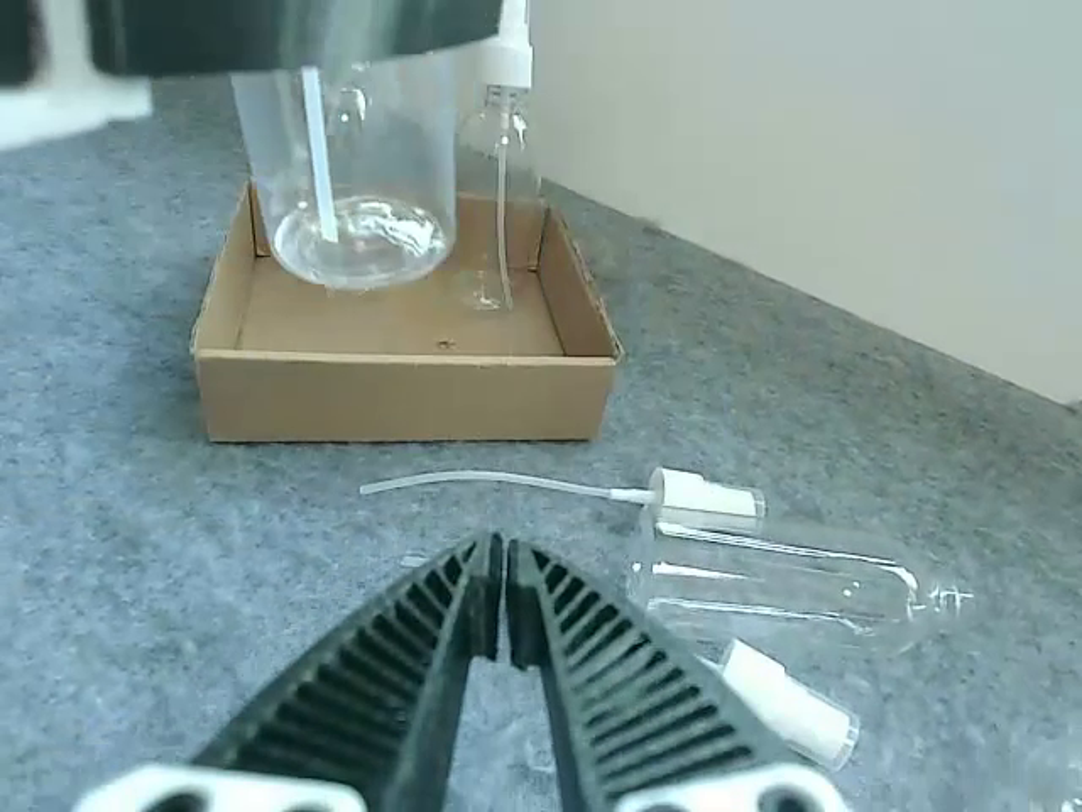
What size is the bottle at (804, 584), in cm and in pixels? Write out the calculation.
Real span ≈ 13.0 cm
Opposite edges: (630, 572), (971, 596)
Span in pixels = sqrt((971 - 630)^2 + (596 - 572)^2) = 342 px
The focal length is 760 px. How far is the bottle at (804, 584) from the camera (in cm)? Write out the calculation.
Depth = focal length * real span / span in pixels = 760 * 13.0 / 342 = 28.9 cm
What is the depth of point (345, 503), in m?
0.27
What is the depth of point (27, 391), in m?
0.29
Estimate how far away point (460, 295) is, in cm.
38.8
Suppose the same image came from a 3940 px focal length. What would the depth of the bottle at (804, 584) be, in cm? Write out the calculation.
Depth = focal length * real span / span in pixels = 3940 * 13.0 / 342 = 149.8 cm
